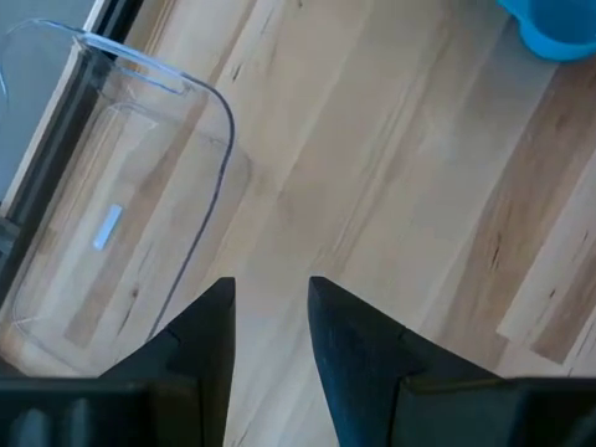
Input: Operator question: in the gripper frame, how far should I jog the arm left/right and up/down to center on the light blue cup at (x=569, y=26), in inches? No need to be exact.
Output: right 8 / up 4
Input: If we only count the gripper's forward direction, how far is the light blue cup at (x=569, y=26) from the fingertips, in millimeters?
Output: 206
